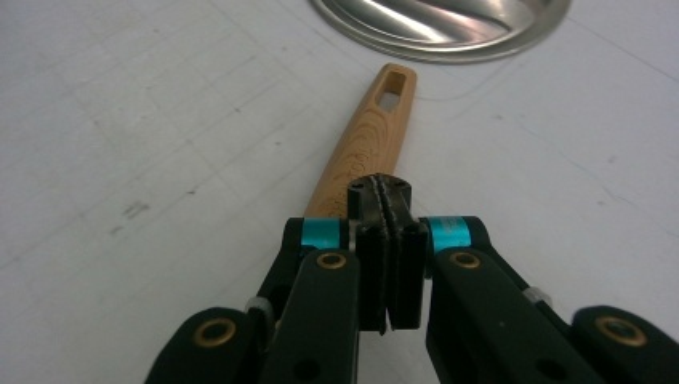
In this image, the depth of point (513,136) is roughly 14.7 cm.
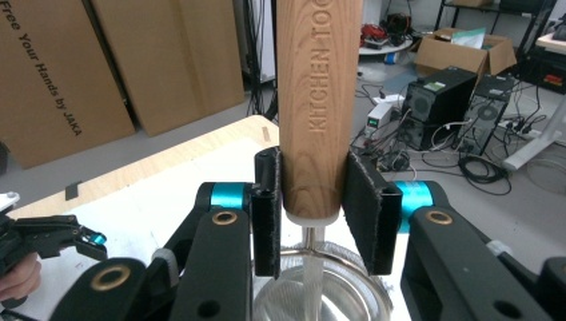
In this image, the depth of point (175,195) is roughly 52.5 cm.
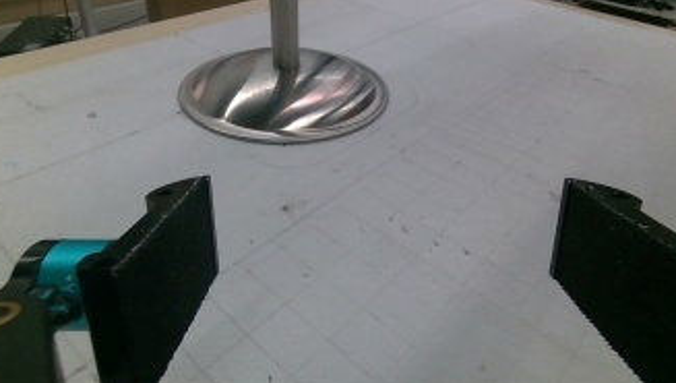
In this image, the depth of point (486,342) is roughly 17.4 cm.
